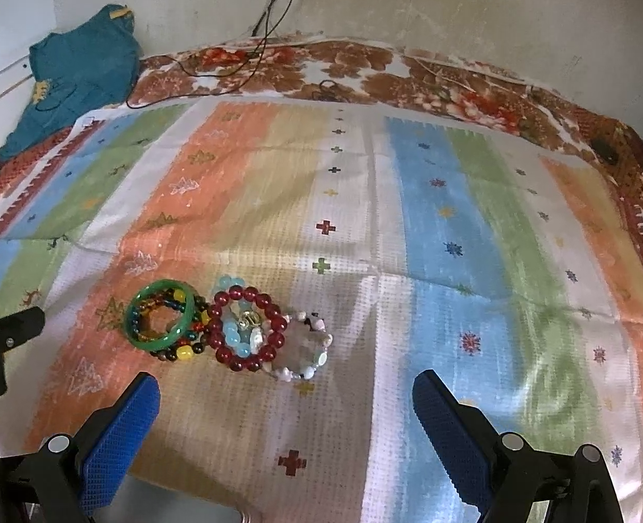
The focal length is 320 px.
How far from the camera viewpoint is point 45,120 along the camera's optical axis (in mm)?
530

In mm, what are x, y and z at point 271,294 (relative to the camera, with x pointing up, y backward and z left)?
(-29, -280, 44)

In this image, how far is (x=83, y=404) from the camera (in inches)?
7.56

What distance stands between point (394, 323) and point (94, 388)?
26.5cm

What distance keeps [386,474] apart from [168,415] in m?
0.168

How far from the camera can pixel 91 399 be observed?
7.77 inches

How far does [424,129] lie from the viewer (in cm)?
53.0

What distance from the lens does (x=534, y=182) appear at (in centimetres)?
45.9

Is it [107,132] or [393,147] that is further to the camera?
[107,132]

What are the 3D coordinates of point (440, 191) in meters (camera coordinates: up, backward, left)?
(0.095, -0.399, -0.159)

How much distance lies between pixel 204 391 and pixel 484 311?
0.848 feet

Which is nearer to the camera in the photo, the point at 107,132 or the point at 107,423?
the point at 107,423

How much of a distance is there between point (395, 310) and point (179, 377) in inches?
7.49

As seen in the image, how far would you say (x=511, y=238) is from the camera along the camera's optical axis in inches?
13.91

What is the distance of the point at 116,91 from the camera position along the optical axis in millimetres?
619

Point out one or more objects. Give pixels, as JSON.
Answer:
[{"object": "dark red round-bead bracelet", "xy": [246, 329]}]

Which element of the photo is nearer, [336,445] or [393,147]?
[336,445]

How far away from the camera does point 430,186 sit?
1.323 feet
